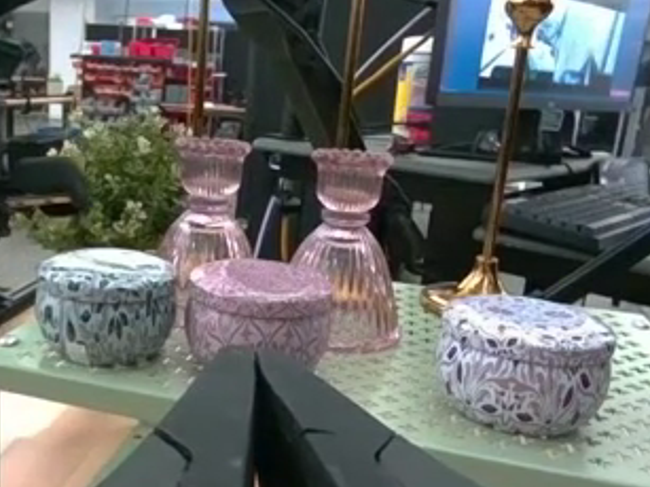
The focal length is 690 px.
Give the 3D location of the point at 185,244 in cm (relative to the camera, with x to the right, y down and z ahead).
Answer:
(-7.6, 0.1, 36.4)

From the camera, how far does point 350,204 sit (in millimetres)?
414

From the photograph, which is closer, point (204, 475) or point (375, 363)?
point (204, 475)

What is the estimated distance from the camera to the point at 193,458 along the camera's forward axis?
6.7 cm

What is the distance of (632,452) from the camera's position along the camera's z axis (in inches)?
12.03

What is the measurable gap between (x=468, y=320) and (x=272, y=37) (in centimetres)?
42.1

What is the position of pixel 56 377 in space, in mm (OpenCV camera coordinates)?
(-121, 61, 293)

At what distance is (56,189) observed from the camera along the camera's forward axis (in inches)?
18.04

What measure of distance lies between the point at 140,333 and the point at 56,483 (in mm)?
169

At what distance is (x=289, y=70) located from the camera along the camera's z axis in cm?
67.2

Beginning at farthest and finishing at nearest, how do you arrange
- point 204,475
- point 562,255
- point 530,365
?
point 562,255 > point 530,365 > point 204,475

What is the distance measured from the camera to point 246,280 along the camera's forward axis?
317mm

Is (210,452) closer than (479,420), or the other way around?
(210,452)

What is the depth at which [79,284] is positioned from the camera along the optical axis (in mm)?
297

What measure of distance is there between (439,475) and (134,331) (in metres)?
0.259

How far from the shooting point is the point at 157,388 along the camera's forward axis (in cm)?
29.3

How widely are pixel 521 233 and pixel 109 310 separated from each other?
30.40 inches

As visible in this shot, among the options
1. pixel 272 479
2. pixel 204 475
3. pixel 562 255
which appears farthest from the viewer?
pixel 562 255

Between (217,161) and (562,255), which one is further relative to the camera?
(562,255)

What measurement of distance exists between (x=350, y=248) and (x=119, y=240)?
0.907 feet

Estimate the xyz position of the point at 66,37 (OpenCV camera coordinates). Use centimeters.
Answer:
(-137.0, -110.3, 347.8)

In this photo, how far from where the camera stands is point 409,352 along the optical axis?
391 millimetres
